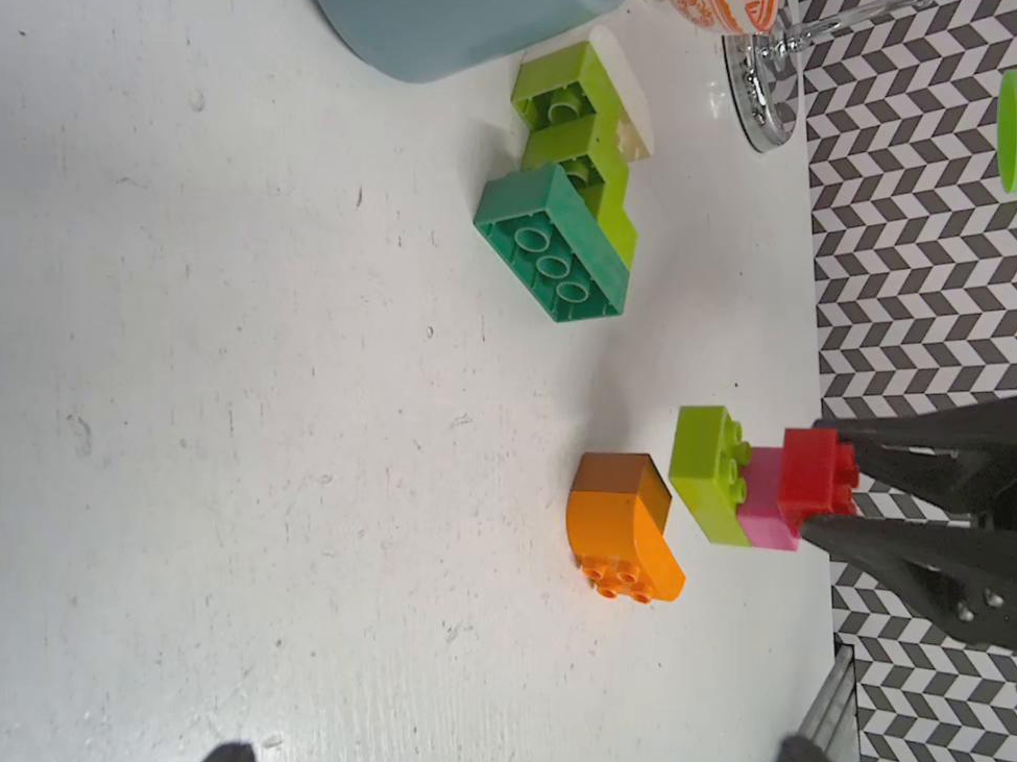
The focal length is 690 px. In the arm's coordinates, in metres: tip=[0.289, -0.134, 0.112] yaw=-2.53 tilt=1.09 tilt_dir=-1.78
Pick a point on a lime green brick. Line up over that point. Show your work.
Lime green brick: at (706, 462)
Going straight down, the gripper lands at: (124, 660)
Gap right in the image ≈ 0.207 m
Gap up in the image ≈ 0.045 m
Image right, in the arm's axes = (cos(yaw), sin(yaw)) = (cos(-2.53), sin(-2.53)) = (-0.819, -0.574)
Image up, in the arm's axes = (-sin(yaw), cos(yaw)) = (0.574, -0.819)
Move = gap right × image right + gap up × image up = 0.207 × (-0.819, -0.574) + 0.045 × (0.574, -0.819) = (-0.144, -0.156) m
Goal = tip + move = (0.289, -0.134) + (-0.144, -0.156) = (0.145, -0.290) m
Length of the move = √((-0.144)² + (-0.156)²) = 0.212 m
Lined up already (within 0.02 m)? 0.212 ≥ 0.02, so no
